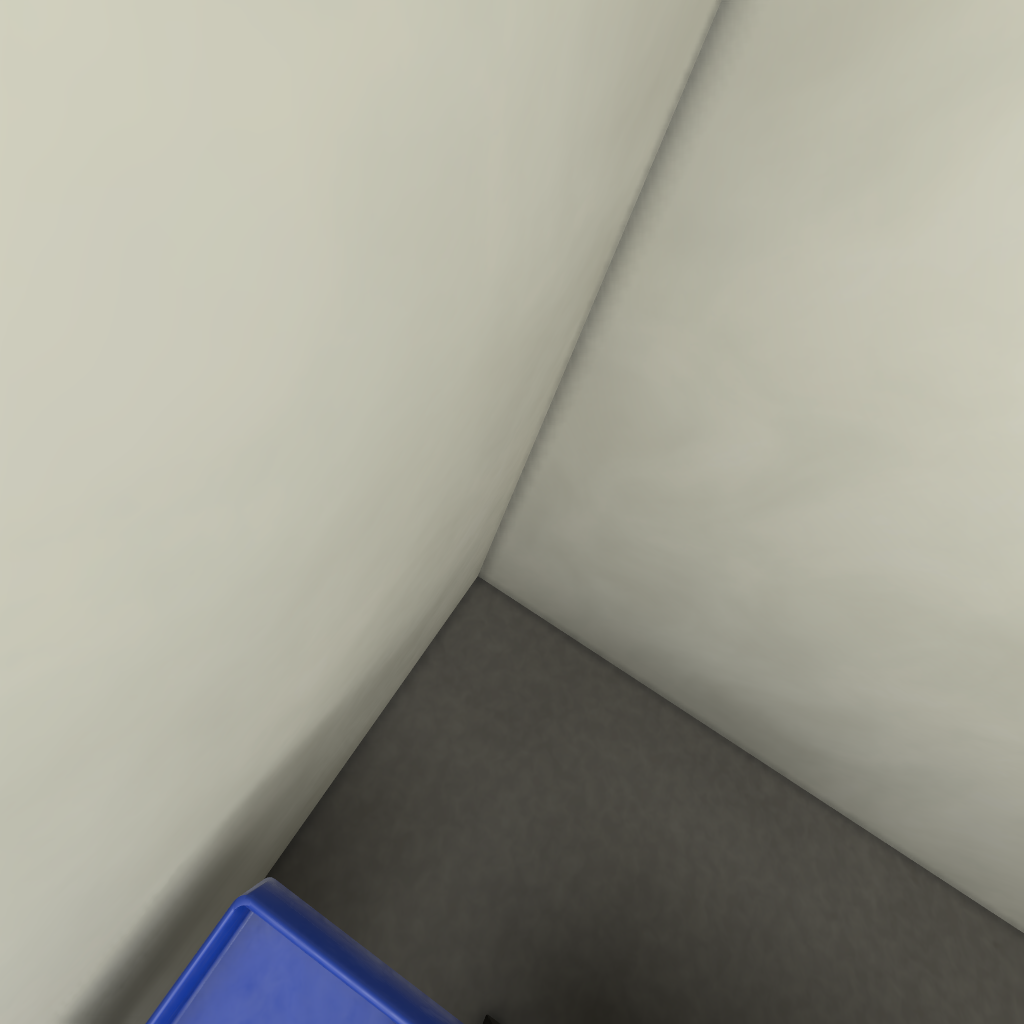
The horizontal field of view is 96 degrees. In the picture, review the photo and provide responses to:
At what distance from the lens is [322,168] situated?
17.0 cm

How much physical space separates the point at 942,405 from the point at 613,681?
1261mm

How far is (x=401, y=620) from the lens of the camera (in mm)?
830

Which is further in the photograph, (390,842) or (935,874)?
(935,874)

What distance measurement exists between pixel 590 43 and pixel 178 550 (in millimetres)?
379

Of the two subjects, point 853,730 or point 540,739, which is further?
point 540,739

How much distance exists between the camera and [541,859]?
1303 mm

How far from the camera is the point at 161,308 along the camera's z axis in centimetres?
14.7

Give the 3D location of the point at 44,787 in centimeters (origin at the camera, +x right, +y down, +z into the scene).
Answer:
(-22.8, 13.5, 22.6)

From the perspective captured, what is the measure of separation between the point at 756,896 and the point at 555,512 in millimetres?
1314

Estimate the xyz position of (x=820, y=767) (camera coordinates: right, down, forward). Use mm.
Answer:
(948, 785, 1419)

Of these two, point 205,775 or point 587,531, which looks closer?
point 205,775

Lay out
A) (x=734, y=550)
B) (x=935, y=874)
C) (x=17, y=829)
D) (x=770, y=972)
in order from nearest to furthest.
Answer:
(x=17, y=829) < (x=734, y=550) < (x=770, y=972) < (x=935, y=874)

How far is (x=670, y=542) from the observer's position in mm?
1059

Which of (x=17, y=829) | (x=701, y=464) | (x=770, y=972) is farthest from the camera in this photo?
(x=770, y=972)

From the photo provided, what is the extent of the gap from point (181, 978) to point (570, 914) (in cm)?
115.2

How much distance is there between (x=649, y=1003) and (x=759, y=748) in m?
0.753

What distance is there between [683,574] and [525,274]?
2.906 feet

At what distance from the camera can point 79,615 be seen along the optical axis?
18.6cm

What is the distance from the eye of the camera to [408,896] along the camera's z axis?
1197mm

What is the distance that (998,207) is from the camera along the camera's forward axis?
47.1 cm

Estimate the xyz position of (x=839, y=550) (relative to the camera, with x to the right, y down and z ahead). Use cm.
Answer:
(60.1, 7.1, 84.7)

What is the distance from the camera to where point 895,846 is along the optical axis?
152.9 cm
